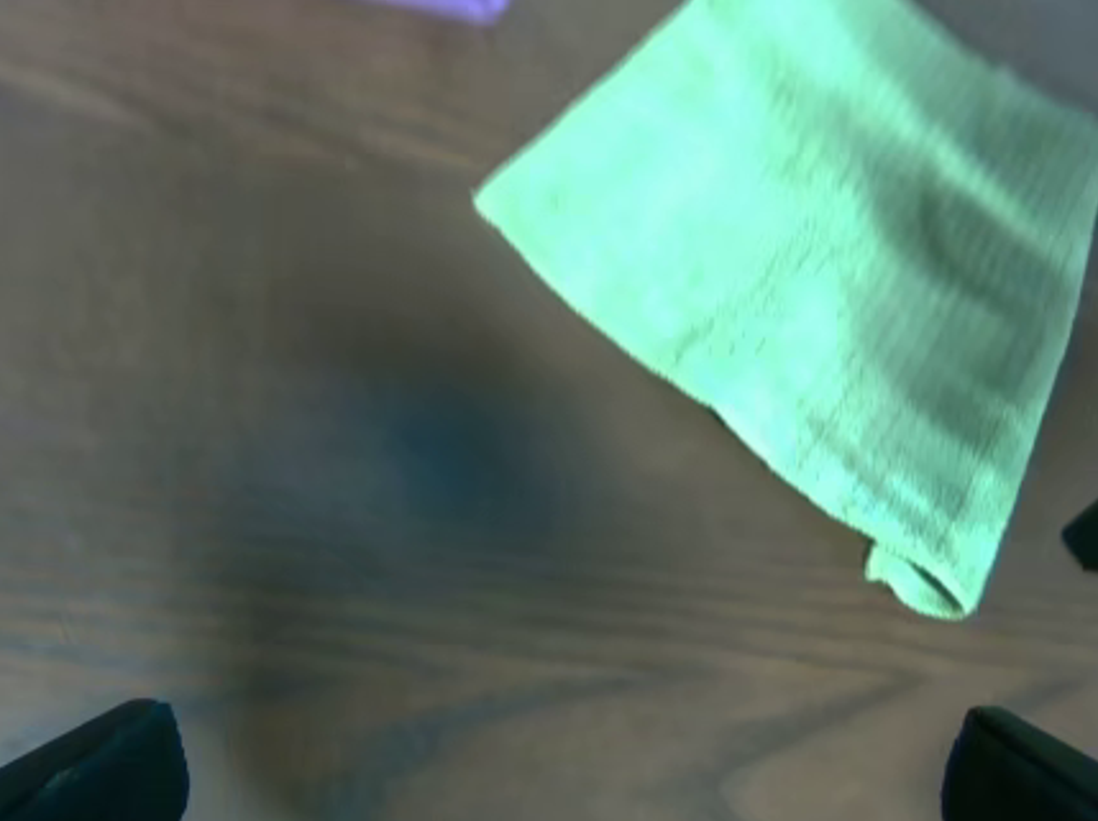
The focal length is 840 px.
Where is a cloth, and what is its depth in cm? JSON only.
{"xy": [797, 205], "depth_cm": 36.6}
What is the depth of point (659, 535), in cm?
29.2
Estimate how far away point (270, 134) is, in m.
0.293
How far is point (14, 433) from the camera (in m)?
0.233
